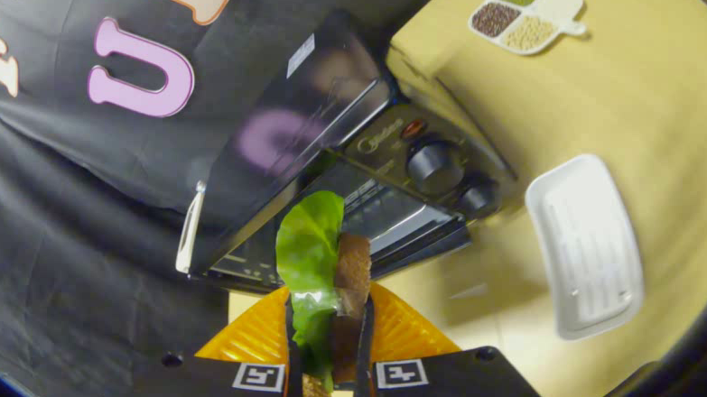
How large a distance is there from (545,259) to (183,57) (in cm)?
74.2

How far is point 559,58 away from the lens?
24.3cm

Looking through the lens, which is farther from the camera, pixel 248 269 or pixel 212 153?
pixel 212 153

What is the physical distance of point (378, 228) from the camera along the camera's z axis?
35.6 cm

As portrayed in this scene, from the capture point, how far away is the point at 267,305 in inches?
4.55

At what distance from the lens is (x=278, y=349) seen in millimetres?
86

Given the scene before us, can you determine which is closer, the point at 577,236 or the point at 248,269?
the point at 577,236

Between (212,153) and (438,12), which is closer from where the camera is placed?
(438,12)

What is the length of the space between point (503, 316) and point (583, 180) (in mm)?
160

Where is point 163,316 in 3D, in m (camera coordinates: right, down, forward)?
(-0.542, 0.423, 0.681)

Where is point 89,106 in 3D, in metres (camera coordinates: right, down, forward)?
(-0.721, -0.267, 0.530)

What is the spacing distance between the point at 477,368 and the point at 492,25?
445mm

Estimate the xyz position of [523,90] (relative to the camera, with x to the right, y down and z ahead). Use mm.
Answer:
(201, -135, 281)

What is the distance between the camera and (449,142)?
18.7cm

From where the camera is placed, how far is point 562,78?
241mm

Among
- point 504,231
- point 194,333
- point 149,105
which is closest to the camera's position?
point 504,231

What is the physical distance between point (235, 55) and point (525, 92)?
1.857ft

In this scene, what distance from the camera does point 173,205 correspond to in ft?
2.880

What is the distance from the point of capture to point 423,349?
8.6cm

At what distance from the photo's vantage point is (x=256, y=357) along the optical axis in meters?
0.080

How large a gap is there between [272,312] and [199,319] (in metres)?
0.856

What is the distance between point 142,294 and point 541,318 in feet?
3.040

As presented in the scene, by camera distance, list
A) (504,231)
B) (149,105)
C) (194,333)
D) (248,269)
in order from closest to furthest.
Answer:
(504,231)
(248,269)
(149,105)
(194,333)
